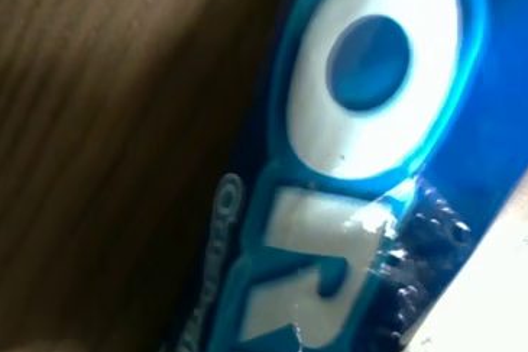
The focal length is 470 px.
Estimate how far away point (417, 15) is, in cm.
5.1
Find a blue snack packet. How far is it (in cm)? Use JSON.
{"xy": [434, 60], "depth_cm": 5.1}
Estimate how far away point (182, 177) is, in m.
0.099
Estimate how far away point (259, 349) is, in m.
0.060
